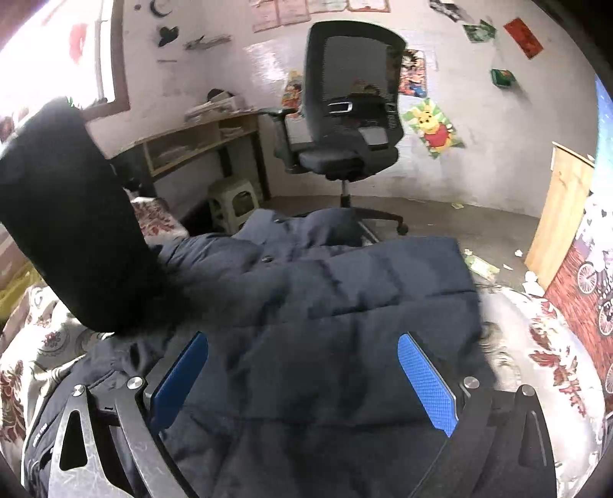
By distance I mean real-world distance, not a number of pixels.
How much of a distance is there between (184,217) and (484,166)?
2.14 meters

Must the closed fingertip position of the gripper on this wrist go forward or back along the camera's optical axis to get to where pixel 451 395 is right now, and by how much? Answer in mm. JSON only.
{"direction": "back", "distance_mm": 72}

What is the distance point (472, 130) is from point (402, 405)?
71.19 inches

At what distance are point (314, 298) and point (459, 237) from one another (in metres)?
1.31

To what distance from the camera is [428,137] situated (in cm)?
126.8

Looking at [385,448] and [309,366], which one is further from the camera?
[309,366]

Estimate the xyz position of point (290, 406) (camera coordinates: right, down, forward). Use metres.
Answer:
(-0.010, 0.113, 0.166)

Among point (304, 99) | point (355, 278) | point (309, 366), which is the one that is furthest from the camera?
point (304, 99)

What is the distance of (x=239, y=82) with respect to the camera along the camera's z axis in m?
1.27

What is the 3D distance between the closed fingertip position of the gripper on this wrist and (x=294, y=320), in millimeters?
96

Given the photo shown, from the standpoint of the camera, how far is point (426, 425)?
138 millimetres

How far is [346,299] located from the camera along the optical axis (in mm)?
228

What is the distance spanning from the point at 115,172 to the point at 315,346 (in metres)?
0.88

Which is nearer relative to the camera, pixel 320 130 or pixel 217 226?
pixel 320 130

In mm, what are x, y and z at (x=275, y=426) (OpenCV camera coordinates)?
(-22, 131, 159)

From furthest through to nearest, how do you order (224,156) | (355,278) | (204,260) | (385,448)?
(224,156) → (204,260) → (355,278) → (385,448)

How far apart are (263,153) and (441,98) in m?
1.37

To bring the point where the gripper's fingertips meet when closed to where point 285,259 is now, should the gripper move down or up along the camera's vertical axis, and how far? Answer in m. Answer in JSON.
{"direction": "up", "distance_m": 0.047}

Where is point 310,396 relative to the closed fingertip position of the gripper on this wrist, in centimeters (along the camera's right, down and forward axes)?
(0.5, 6.8, 4.0)

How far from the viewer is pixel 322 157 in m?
0.78

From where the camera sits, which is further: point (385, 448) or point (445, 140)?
point (445, 140)

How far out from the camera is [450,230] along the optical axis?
3.977ft

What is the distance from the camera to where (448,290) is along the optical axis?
216mm

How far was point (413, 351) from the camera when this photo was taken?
0.09m

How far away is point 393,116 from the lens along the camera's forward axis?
0.75 m

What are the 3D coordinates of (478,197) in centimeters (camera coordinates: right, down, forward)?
(136.0, -53.5, 139.1)

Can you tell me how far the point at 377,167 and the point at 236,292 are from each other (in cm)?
73.3
